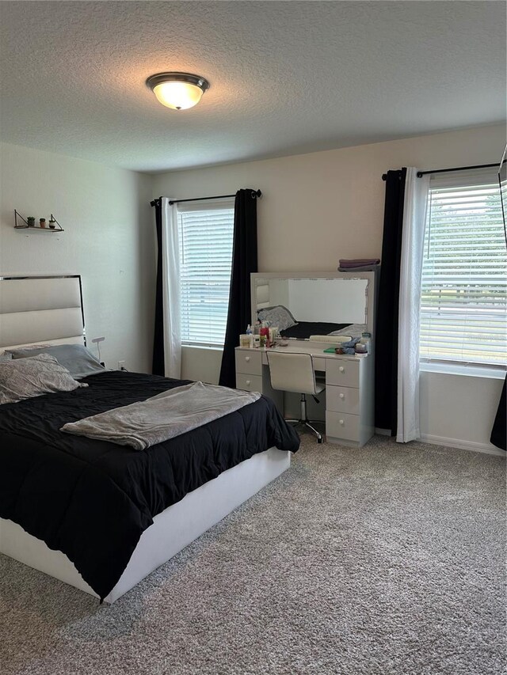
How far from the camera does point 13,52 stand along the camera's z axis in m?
2.46

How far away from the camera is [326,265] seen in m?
4.71

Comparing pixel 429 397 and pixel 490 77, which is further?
pixel 429 397

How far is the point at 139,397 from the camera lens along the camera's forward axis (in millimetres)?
3543

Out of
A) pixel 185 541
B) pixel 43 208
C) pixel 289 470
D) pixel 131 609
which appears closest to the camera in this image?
pixel 131 609

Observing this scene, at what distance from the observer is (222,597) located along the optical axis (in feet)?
7.72

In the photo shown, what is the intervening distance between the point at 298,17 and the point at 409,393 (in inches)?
119

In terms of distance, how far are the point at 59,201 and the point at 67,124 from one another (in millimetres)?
1098

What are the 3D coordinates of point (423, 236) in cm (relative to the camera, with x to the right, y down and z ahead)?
(145, -86, 412)

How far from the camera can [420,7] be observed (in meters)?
2.08

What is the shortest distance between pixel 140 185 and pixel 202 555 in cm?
419

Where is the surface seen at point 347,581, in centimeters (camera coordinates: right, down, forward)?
(48, 124, 246)

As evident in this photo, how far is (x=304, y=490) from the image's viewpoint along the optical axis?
11.3 ft

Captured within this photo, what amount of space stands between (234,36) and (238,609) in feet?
8.92

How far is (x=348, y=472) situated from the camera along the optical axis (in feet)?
12.2

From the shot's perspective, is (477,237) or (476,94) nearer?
(476,94)

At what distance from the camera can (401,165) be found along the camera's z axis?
13.9 feet

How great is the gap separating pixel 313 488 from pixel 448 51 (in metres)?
2.80

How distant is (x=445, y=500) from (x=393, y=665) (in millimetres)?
1545

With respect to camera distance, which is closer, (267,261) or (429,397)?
(429,397)

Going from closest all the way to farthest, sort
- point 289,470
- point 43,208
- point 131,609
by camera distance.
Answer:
point 131,609, point 289,470, point 43,208

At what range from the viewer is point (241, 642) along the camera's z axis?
206 cm

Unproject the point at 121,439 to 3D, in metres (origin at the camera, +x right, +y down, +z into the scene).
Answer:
(-0.71, 0.55, 2.60)
